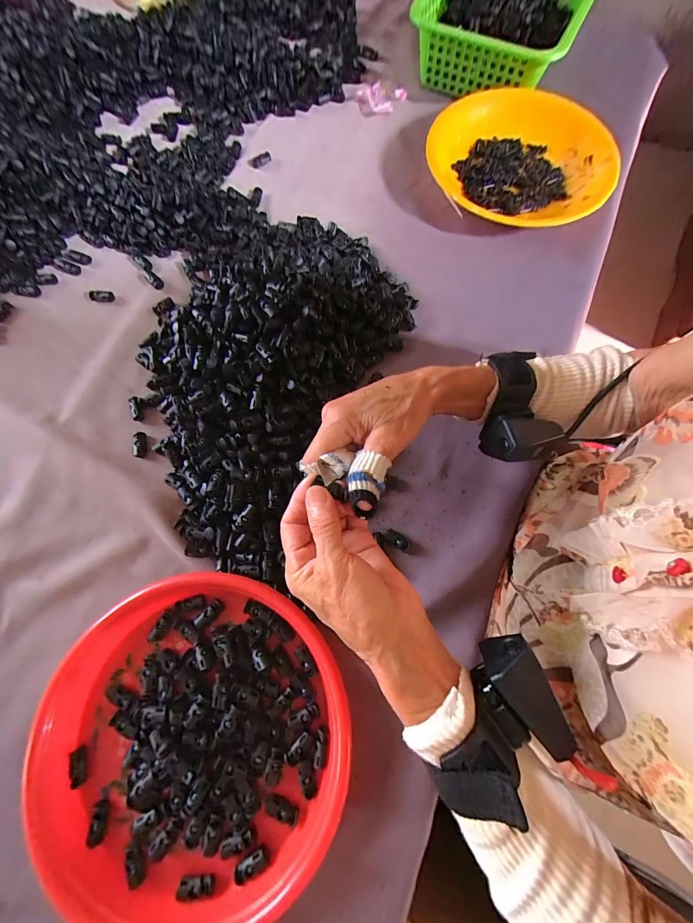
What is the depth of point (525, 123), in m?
0.428
